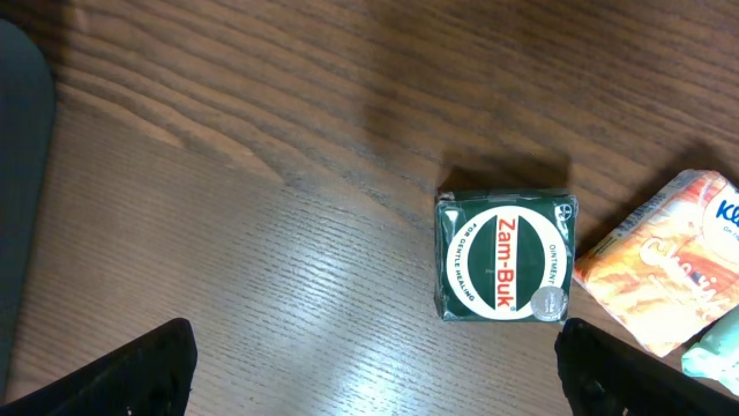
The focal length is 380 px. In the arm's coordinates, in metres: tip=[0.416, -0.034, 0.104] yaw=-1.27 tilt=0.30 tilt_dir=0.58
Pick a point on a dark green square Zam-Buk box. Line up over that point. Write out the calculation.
Dark green square Zam-Buk box: at (504, 229)
Going straight down, the gripper lands at: (388, 237)
Error right in the picture ≈ 0.054 m
Error up in the picture ≈ 0.012 m
Picture right, in the arm's axes = (cos(yaw), sin(yaw)) = (cos(-1.27), sin(-1.27)) = (0.296, -0.955)
Picture up, in the arm's axes = (-sin(yaw), cos(yaw)) = (0.955, 0.296)
Move = error right * picture right + error up * picture up = 0.054 * (0.296, -0.955) + 0.012 * (0.955, 0.296) = (0.027, -0.048) m
Target = tip + move = (0.416, -0.034) + (0.027, -0.048) = (0.443, -0.082) m
Distance to move = sqrt(0.027^2 + (-0.048)^2) = 0.055 m
Lined up before moving (within 0.02 m)? 0.055 >= 0.02, so no
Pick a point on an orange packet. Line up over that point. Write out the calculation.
Orange packet: at (658, 272)
Going straight down, the gripper lands at: (388, 237)
Error right in the picture ≈ 0.123 m
Error up in the picture ≈ -0.005 m
Picture right, in the arm's axes = (cos(yaw), sin(yaw)) = (cos(-1.27), sin(-1.27)) = (0.296, -0.955)
Picture up, in the arm's axes = (-sin(yaw), cos(yaw)) = (0.955, 0.296)
Move = error right * picture right + error up * picture up = 0.123 * (0.296, -0.955) + (-0.005) * (0.955, 0.296) = (0.032, -0.119) m
Target = tip + move = (0.416, -0.034) + (0.032, -0.119) = (0.448, -0.153) m
Distance to move = sqrt(0.032^2 + (-0.119)^2) = 0.123 m
Lined up before moving (within 0.02 m)? 0.123 >= 0.02, so no
